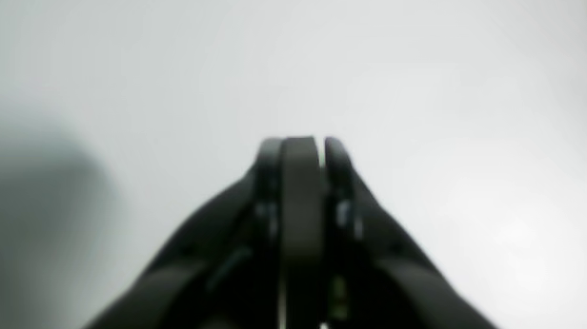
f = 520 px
Could you estimate how far the spot at pixel (246, 69) is from the camera?
Its depth is about 8 inches.

Taking 5 inches as the threshold, is the spot at pixel (546, 80) beyond it from the camera?
Yes

Could you estimate how far the spot at pixel (470, 15) is from the camera?
8 inches from the camera.

depth check: the spot at pixel (365, 223) vs the spot at pixel (328, 54), which is farther
My answer is the spot at pixel (328, 54).

Give me the range from the camera to the spot at pixel (570, 47).
It's 8 inches away.

